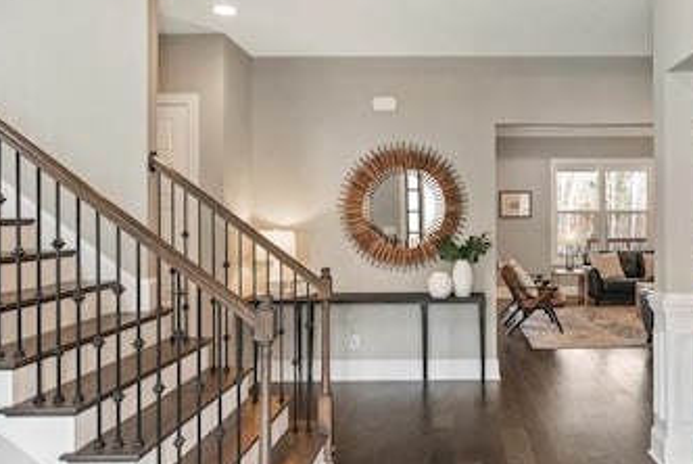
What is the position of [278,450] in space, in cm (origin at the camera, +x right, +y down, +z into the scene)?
(-34, 116, 400)

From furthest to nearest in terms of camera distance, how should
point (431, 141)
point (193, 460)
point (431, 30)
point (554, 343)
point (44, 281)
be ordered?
point (554, 343)
point (431, 141)
point (431, 30)
point (44, 281)
point (193, 460)

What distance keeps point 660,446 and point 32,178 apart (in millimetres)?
4013

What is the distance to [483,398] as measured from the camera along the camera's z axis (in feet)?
18.2

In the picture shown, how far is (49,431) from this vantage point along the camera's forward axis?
3.02 meters

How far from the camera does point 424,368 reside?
20.1ft

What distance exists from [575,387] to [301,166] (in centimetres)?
300

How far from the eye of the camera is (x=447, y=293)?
6003 mm

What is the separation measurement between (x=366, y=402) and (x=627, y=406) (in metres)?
1.96

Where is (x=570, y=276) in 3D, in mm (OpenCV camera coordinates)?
(3811, 768, 11885)

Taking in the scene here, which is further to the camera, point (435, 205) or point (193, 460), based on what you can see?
point (435, 205)

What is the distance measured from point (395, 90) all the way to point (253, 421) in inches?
130

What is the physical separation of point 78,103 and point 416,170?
2.80 metres

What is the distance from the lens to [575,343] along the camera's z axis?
767 cm

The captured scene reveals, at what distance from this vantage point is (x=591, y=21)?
4.92 metres

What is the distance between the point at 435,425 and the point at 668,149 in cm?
238

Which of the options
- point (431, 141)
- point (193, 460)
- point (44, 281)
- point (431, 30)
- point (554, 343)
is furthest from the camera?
point (554, 343)

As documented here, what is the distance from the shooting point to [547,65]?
20.1 feet

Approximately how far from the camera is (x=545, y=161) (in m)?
12.0

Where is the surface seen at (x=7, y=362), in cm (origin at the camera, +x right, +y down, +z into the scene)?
(-128, 50, 302)

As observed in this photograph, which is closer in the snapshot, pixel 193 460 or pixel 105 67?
pixel 193 460

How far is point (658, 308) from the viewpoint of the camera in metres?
3.98

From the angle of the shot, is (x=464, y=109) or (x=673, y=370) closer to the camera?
(x=673, y=370)
